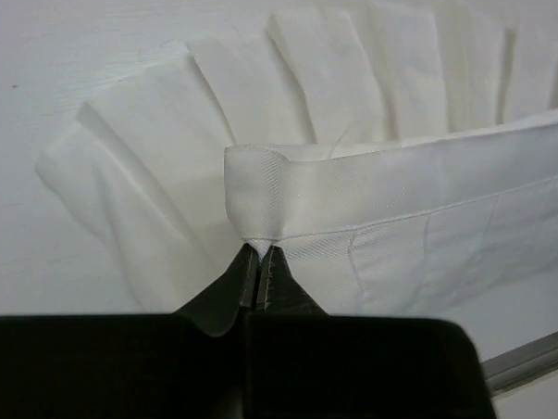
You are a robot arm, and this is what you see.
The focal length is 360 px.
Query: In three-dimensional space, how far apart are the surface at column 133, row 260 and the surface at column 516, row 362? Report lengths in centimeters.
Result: 34.4 cm
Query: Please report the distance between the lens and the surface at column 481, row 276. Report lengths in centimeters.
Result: 30.4 cm
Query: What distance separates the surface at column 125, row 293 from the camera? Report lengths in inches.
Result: 9.6 in
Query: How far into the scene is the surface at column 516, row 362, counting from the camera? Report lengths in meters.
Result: 0.329 m
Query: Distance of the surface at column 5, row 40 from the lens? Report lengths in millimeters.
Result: 225 mm
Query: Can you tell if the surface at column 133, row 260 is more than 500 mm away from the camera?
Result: No
